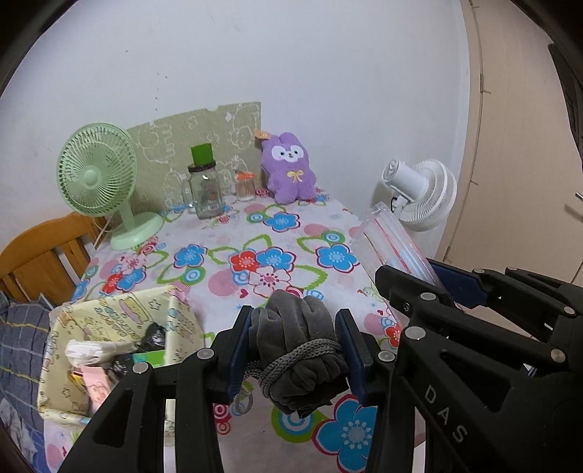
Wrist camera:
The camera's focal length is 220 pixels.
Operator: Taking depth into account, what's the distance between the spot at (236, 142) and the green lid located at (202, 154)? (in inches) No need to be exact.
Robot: It's about 7 inches.
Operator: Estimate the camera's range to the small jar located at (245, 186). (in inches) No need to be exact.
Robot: Maybe 23 inches.
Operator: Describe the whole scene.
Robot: A table with a colorful floral cloth stands against a pale wall, holding two fans, a glass jar, a plush toy and an open box of assorted items. Black gripper parts fill the foreground around a dark, crumpled object tied with a gray cord. A wooden chair is at the left and a beige door is at the right.
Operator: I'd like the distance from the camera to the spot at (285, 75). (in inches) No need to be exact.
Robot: About 20 inches.
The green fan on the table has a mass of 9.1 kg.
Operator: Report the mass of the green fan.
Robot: The green fan has a mass of 9.1 kg.
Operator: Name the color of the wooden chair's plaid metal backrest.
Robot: The chair's backrest is brown wood, not plaid metal.
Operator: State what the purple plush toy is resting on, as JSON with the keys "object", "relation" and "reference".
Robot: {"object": "purple plush toy", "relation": "on", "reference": "table"}
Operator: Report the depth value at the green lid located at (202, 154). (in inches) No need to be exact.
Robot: The green lid located at (202, 154) sits about 18 inches away.
